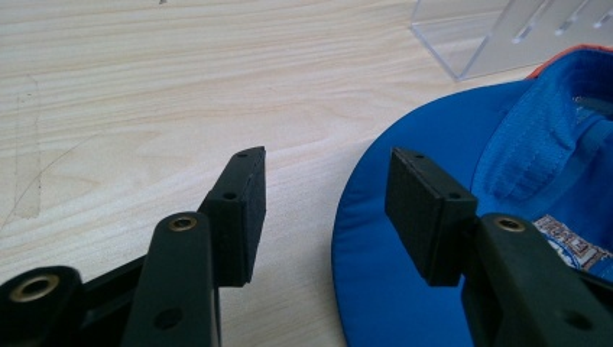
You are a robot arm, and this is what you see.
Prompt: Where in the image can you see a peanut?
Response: I don't see a peanut.

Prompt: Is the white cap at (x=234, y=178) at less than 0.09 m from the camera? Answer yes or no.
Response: I don't see the white cap anywhere in the frame.

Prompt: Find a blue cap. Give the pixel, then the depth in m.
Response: (x=518, y=158), 0.143 m

